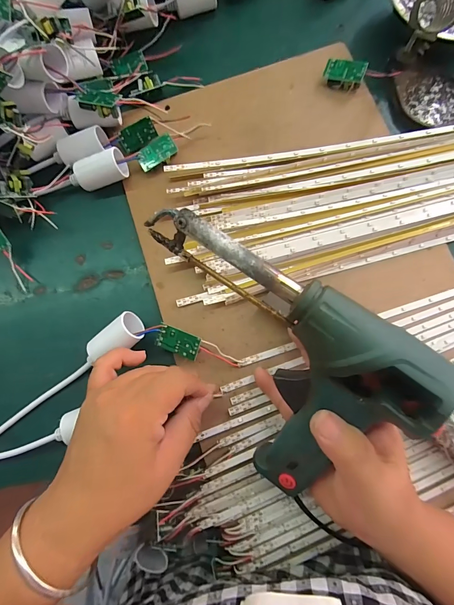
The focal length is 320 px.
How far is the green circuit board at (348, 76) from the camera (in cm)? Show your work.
Opposite edges: (322, 74), (366, 74)
True size ≈ 4.3 cm
Size in pixels = 366 - 322 = 44 px
Depth = focal length * true size / size in pixels = 320 * 4.3 / 44 = 31.3 cm
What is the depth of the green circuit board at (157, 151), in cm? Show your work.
Opposite edges: (138, 163), (174, 142)
True size ≈ 4.0 cm
Size in pixels = sqrt((174 - 138)^2 + (163 - 142)^2) = 42 px
Depth = focal length * true size / size in pixels = 320 * 4.0 / 42 = 30.5 cm
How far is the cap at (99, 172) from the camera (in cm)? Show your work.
Opposite edges: (72, 183), (126, 162)
True size ≈ 5.5 cm
Size in pixels = sqrt((126 - 72)^2 + (183 - 162)^2) = 58 px
Depth = focal length * true size / size in pixels = 320 * 5.5 / 58 = 30.3 cm
